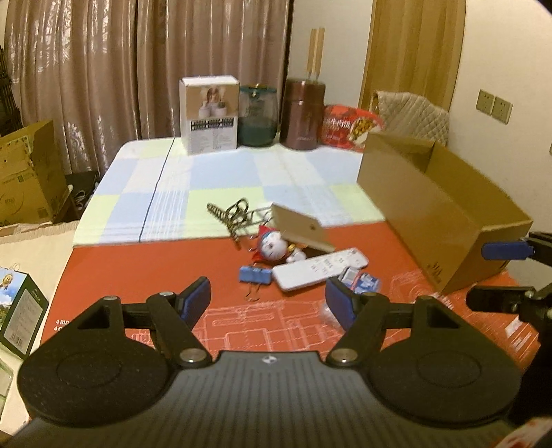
**Question:** checking depth order, the tan flat box at (300, 229) or the blue-and-white card case at (360, 281) nearer the camera?
**Answer:** The blue-and-white card case.

**Question:** How far are the spot at (436, 110) and the tan flat box at (300, 229) from each other? A rough figure will do.
**Answer:** Roughly 863 mm.

**Question:** How far away from the viewer does the quilted chair at (410, 113) sit? A rough figure will do.
**Answer:** Roughly 783 mm.

**Question:** Not the pixel distance, the real one: how far is the white remote at (319, 269) from the green jar at (258, 115)? A rough figure will do.
**Answer:** Roughly 452 mm.

